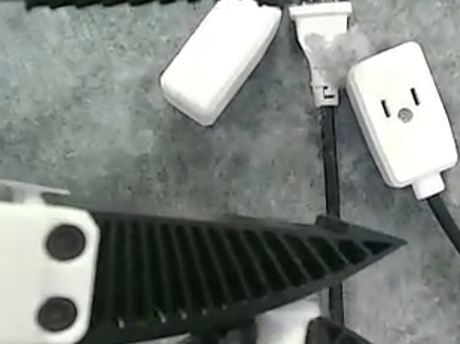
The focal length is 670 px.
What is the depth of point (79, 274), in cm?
9.7
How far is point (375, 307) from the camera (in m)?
0.27
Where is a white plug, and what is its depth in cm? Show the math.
Position in the image: (393, 91)
Opposite edges: (378, 54), (431, 195)
Apparent span = √((431 − 378)² + (195 − 54)²) = 151 px
Physical span ≈ 5.7 cm
Depth = focal length × physical span / apparent span = 670 × 5.7 / 151 = 25.3 cm
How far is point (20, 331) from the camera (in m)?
0.09
